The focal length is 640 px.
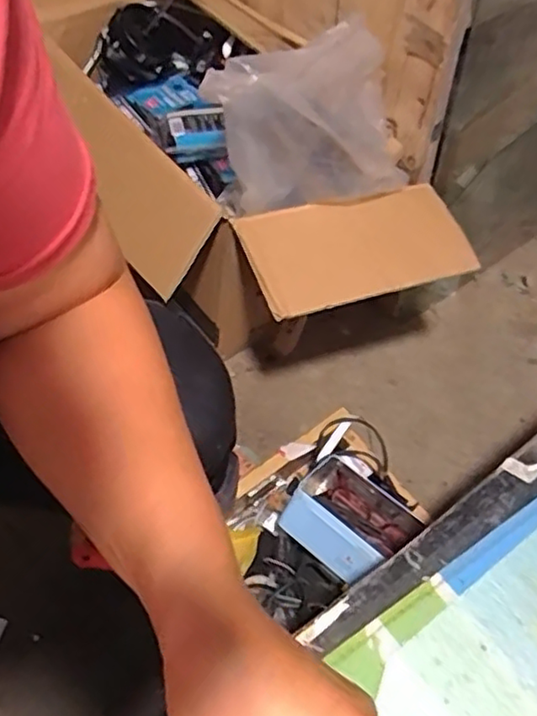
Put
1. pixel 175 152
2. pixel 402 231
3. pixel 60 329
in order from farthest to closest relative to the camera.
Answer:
pixel 175 152 → pixel 402 231 → pixel 60 329

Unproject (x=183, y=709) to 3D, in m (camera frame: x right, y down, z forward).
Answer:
(-0.031, 0.129, 0.233)

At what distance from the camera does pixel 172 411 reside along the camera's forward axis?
327 millimetres

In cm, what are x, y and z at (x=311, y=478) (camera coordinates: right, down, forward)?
(5.2, 14.3, 76.0)

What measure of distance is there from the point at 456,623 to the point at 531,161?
31.15 inches

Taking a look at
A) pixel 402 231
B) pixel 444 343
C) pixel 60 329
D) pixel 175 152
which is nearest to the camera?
pixel 60 329

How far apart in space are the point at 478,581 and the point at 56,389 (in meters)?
0.367

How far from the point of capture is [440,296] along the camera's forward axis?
3.455 ft

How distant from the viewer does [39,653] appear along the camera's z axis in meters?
0.713

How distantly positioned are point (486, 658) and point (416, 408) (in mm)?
475

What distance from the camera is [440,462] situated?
0.878m

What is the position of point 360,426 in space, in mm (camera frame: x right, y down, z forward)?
(110, 82, 762)

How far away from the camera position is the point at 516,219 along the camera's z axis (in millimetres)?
1079

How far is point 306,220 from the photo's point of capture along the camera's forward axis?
2.293 feet

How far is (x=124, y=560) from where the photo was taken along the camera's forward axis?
0.926 feet

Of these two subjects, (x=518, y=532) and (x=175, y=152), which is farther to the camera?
(x=175, y=152)

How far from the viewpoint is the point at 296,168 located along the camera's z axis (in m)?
0.685

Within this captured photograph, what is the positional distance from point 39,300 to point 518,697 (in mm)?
425

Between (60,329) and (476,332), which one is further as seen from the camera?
(476,332)

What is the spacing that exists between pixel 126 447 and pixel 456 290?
0.864 meters

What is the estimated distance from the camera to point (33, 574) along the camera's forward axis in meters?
0.754

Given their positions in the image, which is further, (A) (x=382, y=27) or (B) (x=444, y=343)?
(B) (x=444, y=343)

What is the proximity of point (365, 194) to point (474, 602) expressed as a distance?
1.436 feet
